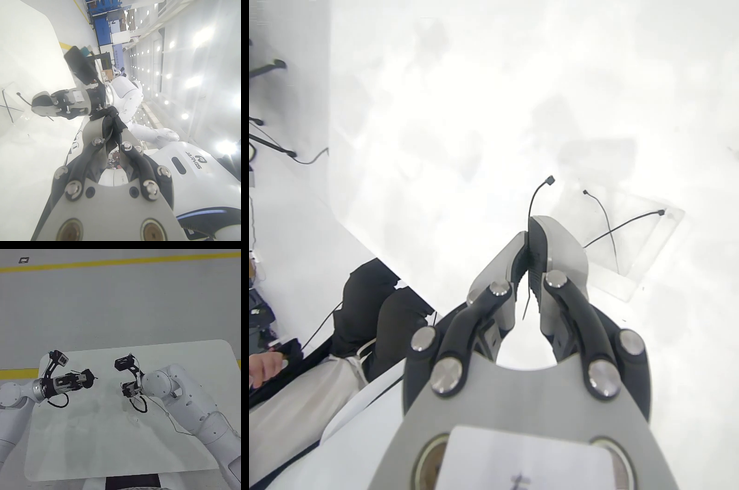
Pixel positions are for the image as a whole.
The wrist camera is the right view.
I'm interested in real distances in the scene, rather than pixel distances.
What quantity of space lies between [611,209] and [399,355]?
2.768ft

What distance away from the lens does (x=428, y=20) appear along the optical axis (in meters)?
0.224

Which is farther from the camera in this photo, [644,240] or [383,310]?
[383,310]

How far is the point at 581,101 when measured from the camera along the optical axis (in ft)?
0.556

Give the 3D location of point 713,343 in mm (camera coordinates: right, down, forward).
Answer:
(214, 96, 177)

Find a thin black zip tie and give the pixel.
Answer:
(550,181)

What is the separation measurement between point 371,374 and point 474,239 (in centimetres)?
86.0

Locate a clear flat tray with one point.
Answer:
[649, 260]

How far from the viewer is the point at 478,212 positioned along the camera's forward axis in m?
0.279

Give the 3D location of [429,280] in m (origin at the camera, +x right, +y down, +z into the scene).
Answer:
(-0.108, 0.059, 0.389)

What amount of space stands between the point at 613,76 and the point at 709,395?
0.330 metres

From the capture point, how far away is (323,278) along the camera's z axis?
2550 millimetres

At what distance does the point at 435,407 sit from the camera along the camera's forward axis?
60 mm

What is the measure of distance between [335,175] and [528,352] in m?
0.461

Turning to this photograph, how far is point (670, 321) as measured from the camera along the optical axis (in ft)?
0.629

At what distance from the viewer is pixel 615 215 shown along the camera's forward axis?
0.186 meters

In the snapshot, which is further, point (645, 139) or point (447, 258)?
point (447, 258)

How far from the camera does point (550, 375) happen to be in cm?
6.1

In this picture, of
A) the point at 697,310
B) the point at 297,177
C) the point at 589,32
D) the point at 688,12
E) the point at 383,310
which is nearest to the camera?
the point at 688,12
